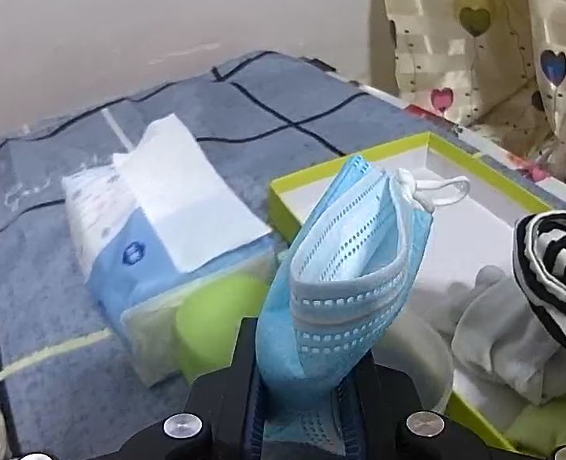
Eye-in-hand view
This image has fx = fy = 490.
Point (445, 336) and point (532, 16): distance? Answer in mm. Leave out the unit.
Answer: 486
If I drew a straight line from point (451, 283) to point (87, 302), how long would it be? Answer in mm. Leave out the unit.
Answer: 229
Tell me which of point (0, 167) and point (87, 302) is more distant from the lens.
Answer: point (0, 167)
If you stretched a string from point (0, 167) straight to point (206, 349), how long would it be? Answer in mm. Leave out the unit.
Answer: 370
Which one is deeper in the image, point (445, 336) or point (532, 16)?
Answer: point (532, 16)
